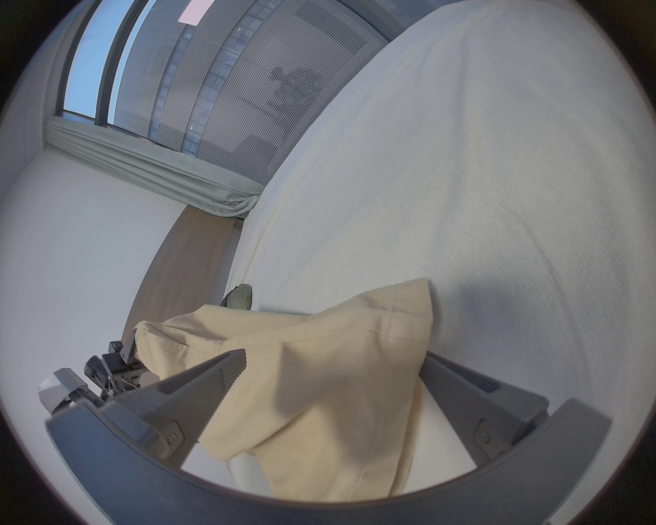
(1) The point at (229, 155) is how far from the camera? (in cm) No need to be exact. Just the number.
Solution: 103
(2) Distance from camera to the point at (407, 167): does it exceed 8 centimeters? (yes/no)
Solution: yes
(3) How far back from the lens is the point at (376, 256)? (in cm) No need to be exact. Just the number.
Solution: 16
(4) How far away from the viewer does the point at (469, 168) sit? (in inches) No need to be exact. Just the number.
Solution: 4
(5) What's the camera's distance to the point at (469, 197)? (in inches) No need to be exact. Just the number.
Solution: 4
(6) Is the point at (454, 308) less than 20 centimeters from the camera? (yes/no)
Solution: yes
